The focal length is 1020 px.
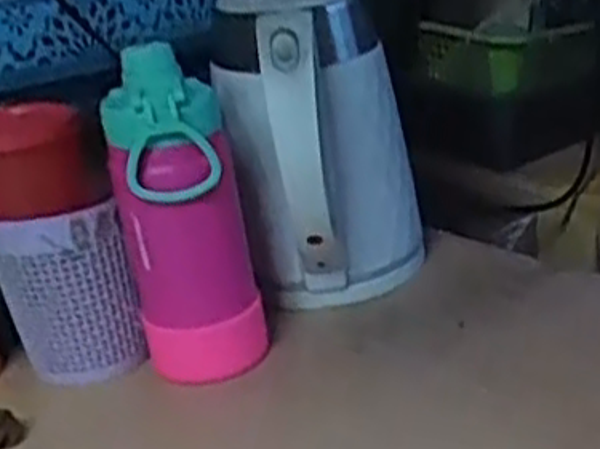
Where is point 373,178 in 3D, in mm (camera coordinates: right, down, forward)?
(52, -33, 723)

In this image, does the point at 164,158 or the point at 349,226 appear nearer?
the point at 164,158

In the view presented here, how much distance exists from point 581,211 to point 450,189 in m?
0.160

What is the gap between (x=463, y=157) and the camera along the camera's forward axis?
1069mm

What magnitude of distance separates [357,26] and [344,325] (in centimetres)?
21.2

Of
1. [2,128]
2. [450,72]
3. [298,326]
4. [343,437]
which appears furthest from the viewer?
[450,72]

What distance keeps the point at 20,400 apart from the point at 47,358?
1.22 inches

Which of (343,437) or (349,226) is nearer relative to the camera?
(343,437)

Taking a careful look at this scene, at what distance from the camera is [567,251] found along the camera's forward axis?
36.93 inches

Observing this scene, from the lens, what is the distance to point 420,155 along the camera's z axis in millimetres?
1070

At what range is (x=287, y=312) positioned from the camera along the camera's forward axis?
764mm

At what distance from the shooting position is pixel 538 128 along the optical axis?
1.052 m

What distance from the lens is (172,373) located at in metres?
0.696

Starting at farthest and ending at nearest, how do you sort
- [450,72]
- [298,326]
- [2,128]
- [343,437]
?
[450,72] → [298,326] → [2,128] → [343,437]

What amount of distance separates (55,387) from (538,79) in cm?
56.6

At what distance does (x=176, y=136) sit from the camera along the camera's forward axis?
2.033ft

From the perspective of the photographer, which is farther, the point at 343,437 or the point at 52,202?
the point at 52,202

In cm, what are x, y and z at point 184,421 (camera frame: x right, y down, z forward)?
(-7.1, 12.4, 65.6)

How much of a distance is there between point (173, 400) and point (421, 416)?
0.169 meters

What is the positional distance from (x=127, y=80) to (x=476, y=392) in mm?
281

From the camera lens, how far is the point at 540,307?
2.320 ft

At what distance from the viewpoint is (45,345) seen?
27.35 inches

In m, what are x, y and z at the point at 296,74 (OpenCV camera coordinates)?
(-0.001, -0.093, 0.654)
